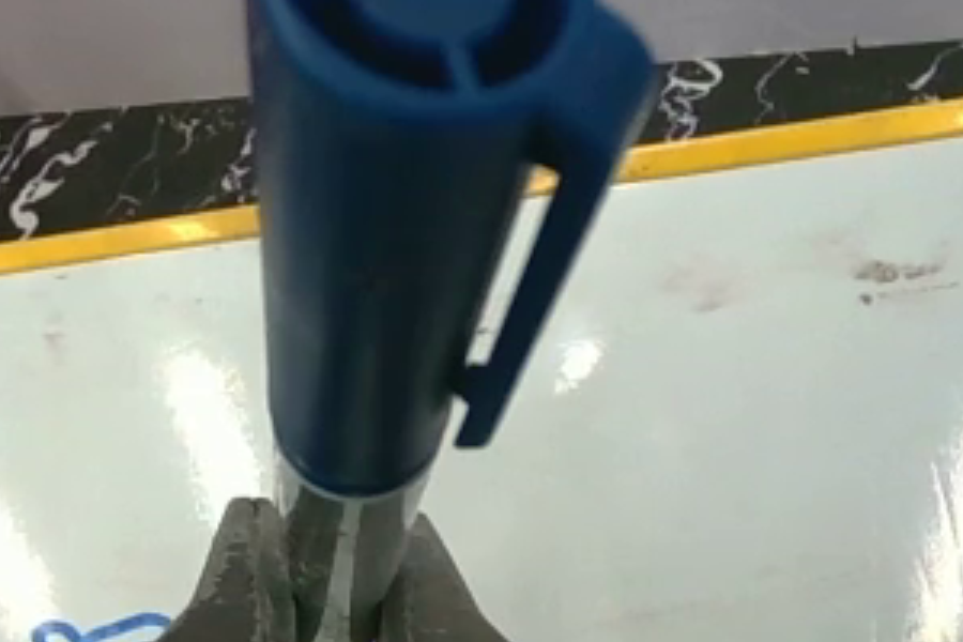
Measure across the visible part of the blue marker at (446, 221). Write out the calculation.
Actual size ≈ 1.6 cm
Endpoints: (265, 233), (592, 212)
Size in pixels = √((592 − 265)² + (233 − 212)²) = 328 px
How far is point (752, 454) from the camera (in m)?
0.228
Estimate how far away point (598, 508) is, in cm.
23.5
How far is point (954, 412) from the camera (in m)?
0.218
